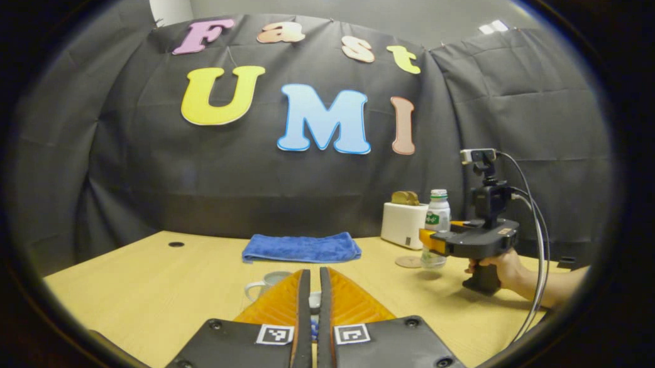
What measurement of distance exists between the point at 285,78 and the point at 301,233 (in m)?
0.75

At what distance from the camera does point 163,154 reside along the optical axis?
1.963 ft

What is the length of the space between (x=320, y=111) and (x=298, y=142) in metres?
0.18

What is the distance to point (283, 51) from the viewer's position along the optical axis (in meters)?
0.76

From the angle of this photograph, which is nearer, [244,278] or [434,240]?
[434,240]

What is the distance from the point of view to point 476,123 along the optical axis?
2.615 feet

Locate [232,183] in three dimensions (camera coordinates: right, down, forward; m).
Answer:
(-0.353, -0.001, 0.692)

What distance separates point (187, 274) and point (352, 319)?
48.8cm

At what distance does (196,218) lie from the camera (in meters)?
0.66

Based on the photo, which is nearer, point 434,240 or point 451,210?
point 434,240

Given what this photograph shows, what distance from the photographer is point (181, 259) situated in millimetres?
430

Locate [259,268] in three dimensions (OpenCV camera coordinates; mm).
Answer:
(-178, 260, 473)

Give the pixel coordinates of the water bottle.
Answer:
[437, 218]

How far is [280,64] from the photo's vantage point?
0.75 m

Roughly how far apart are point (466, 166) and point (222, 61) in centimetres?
131.9

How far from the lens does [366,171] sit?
2.760 feet

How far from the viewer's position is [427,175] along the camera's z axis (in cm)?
94.9

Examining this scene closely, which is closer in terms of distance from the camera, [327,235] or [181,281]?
[181,281]
